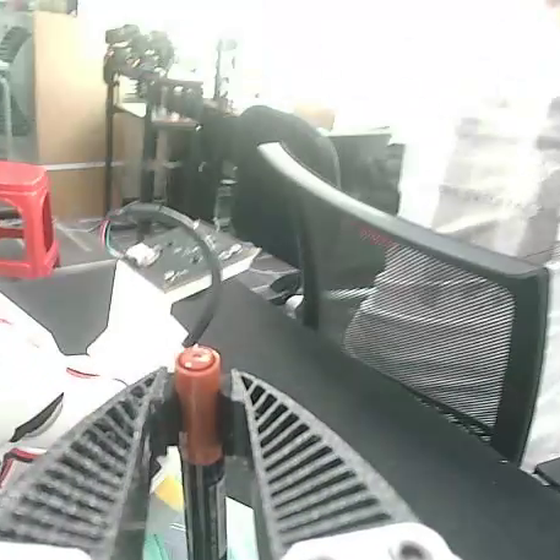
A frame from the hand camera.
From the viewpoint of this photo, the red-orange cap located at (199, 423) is 12.8 centimeters away.
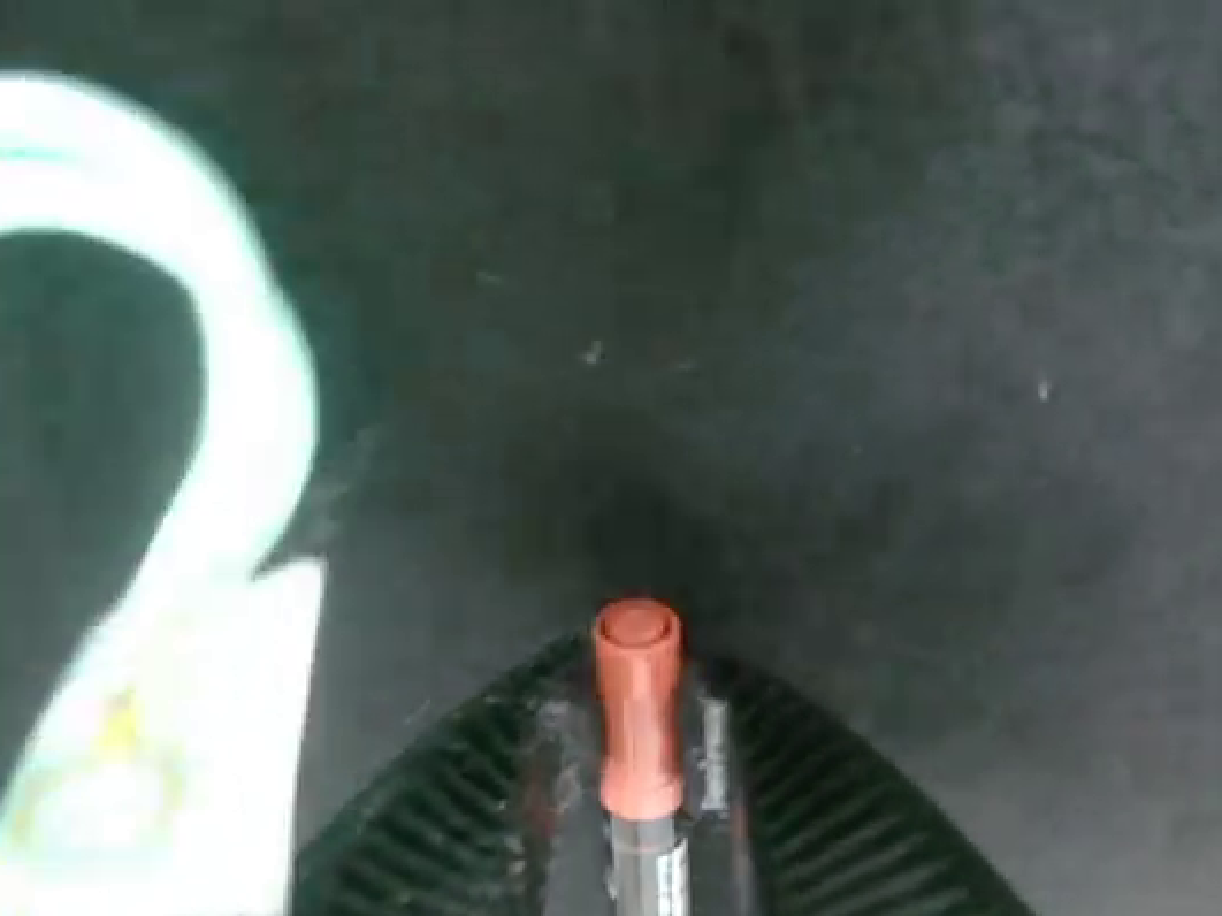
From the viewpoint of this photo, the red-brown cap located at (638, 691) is 12.0 centimeters away.
